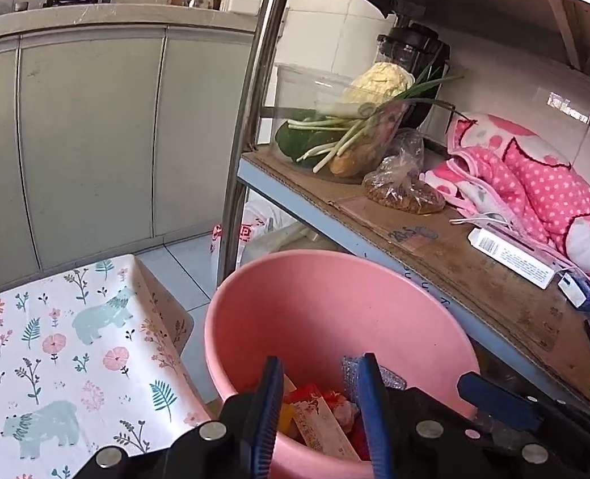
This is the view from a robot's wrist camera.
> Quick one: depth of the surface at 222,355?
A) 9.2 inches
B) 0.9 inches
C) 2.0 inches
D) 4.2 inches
A
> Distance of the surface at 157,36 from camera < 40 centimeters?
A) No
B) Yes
A
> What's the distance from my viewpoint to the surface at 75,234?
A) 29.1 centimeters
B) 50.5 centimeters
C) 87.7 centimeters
C
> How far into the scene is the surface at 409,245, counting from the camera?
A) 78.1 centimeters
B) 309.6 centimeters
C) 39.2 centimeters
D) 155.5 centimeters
C
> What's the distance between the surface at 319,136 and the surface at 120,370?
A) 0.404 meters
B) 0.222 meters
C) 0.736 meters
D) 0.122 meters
A
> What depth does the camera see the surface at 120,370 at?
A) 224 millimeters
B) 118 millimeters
A
